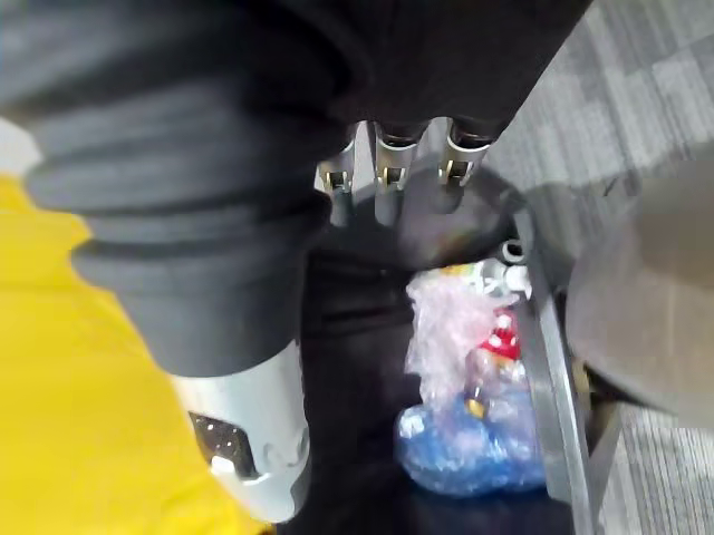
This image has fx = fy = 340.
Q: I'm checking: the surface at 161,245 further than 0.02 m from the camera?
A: yep
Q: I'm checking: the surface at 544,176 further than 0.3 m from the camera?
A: yep
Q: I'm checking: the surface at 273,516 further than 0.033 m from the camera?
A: yep
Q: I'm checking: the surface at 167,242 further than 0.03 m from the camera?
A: yep
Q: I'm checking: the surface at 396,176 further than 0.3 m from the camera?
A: nope
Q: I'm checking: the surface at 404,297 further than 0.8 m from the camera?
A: nope
